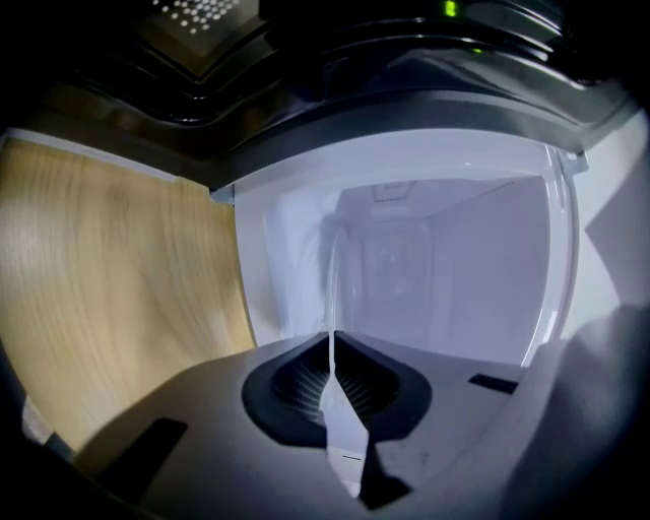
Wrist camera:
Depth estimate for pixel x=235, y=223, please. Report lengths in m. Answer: approx. 0.111 m
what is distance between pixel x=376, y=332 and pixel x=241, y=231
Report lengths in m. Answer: approx. 0.347 m
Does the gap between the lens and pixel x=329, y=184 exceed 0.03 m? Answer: yes
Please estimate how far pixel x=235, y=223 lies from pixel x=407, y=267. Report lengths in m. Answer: approx. 0.310 m
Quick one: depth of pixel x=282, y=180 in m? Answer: approx. 0.083 m
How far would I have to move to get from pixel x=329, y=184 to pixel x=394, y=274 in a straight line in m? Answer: approx. 0.284 m
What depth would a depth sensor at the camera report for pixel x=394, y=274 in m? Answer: approx. 0.312 m
